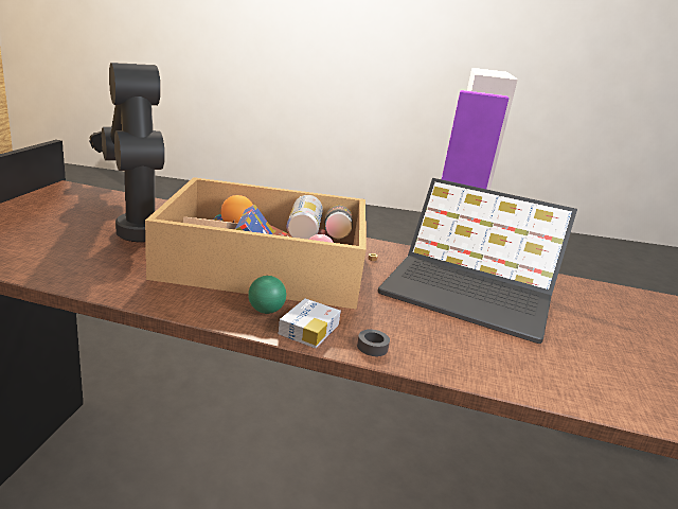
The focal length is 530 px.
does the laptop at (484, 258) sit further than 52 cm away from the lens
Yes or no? yes
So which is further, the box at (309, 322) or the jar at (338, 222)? the jar
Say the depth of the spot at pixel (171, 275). ~98.1 cm
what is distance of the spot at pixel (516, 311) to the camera ~104.5 cm
